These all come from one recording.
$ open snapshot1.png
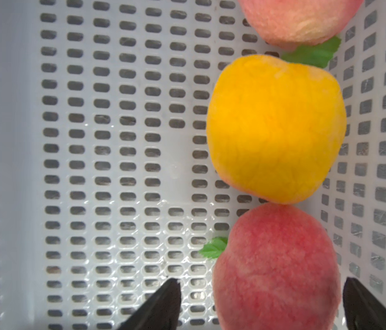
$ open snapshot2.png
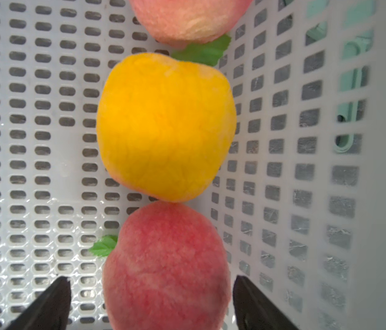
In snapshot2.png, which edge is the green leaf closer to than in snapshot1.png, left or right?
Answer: left
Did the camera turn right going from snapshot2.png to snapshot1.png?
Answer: no
